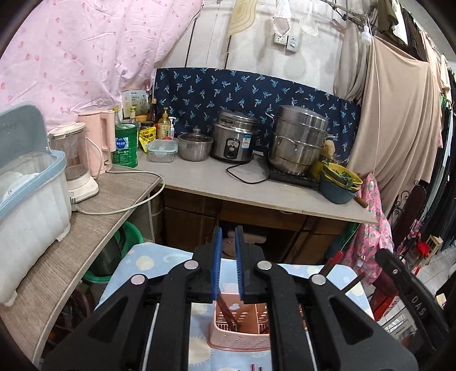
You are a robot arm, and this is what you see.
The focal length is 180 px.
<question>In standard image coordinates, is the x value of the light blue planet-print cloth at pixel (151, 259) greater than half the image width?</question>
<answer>No</answer>
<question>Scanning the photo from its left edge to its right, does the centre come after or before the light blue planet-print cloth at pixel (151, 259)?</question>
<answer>After</answer>
